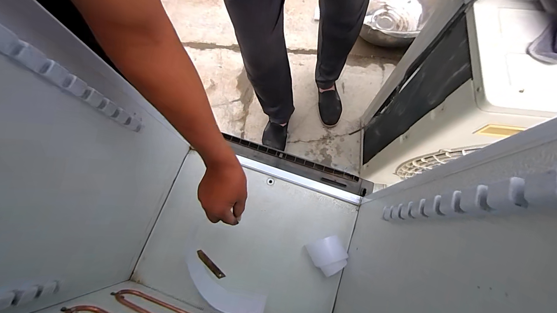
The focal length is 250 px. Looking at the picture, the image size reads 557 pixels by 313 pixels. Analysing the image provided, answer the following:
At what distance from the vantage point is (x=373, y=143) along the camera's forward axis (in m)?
0.904

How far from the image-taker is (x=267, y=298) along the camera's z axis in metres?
0.624

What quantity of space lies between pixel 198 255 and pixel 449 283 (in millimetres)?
556

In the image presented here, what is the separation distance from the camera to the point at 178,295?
2.103 ft

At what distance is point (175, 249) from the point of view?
0.695 meters

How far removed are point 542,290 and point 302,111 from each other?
0.972m

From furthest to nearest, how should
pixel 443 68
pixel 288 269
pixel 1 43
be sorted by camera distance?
pixel 288 269 → pixel 443 68 → pixel 1 43

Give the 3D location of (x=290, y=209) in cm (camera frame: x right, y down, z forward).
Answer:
(3.4, 14.8, 69.4)

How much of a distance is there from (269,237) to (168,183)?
332 mm

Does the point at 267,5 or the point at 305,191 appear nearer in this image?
the point at 267,5

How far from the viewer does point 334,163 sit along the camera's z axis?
3.534 feet

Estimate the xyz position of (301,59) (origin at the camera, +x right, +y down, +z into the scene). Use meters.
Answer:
(0.113, -0.479, 1.231)

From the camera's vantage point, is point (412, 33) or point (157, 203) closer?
point (157, 203)

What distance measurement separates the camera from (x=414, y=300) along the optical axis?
1.510ft

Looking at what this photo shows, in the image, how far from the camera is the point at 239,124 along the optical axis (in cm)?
116.0

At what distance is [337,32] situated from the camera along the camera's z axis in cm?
80.8

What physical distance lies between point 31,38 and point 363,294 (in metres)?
0.693

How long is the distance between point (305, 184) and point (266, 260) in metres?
0.230

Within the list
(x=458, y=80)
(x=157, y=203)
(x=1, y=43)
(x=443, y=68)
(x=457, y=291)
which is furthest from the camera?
(x=157, y=203)

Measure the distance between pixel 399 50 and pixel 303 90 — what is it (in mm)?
506

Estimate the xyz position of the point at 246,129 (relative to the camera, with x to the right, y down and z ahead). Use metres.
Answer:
(-0.147, -0.126, 1.146)

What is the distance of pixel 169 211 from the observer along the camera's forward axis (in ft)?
2.355

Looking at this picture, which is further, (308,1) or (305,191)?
(308,1)
